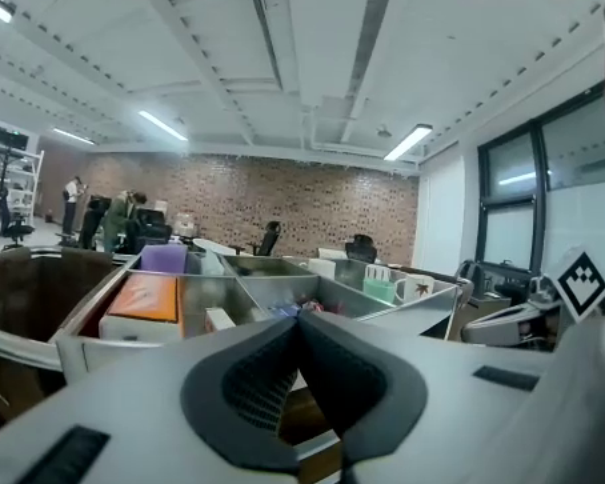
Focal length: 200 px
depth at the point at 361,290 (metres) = 0.76
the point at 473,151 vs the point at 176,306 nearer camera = point at 176,306
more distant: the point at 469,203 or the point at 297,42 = point at 469,203
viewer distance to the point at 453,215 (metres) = 2.53
